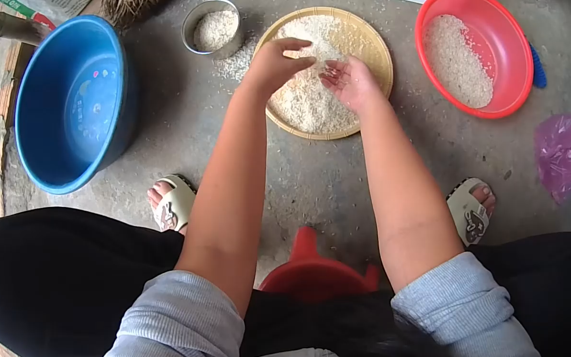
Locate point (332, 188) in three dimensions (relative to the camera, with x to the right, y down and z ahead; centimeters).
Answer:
(9.2, 1.9, 57.2)

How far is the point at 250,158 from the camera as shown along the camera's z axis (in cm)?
34.0

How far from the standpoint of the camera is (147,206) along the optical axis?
0.628m

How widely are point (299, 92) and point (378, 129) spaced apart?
0.233m

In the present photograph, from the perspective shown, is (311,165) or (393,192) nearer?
(393,192)

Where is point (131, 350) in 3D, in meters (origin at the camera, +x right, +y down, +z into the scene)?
(-0.108, 0.119, 0.160)

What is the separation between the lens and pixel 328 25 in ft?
1.745

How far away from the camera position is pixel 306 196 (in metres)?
0.583

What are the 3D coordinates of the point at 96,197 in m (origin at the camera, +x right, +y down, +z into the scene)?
(-0.487, 0.043, 0.646)

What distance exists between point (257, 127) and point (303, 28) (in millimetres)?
299

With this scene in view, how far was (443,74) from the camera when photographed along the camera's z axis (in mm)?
491

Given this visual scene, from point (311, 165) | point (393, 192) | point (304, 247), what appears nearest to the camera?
point (393, 192)

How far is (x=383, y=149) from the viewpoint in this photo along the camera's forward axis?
1.128ft

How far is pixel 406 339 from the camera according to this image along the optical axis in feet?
0.603

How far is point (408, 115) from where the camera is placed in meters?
0.536

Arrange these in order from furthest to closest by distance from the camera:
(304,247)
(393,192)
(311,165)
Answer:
(311,165) > (304,247) > (393,192)

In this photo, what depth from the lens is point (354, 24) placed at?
522 mm

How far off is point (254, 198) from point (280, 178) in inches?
9.89

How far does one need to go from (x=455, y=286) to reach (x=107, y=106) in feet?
2.544

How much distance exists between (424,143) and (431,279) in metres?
0.390

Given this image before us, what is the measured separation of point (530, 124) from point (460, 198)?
11.15 inches

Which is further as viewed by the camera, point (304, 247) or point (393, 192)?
point (304, 247)
